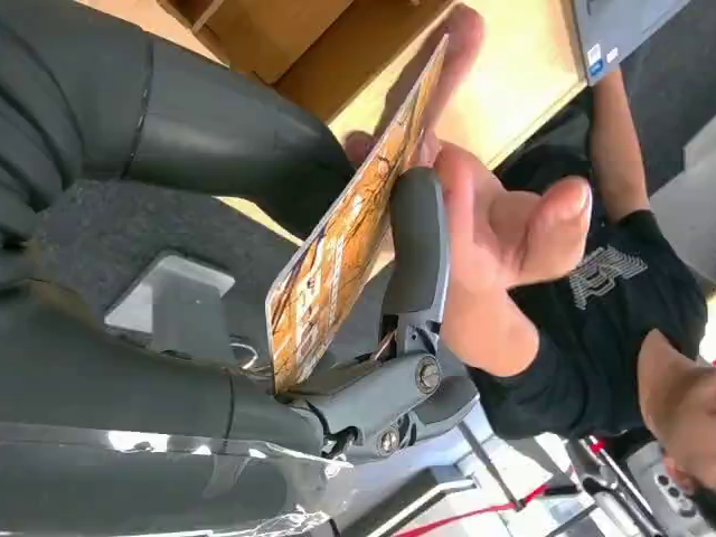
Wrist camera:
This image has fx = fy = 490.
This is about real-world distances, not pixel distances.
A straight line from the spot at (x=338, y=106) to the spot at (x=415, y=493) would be 5.71 metres long.
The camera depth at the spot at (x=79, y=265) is 1.38 metres.
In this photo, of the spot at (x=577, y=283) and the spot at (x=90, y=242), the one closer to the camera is the spot at (x=577, y=283).
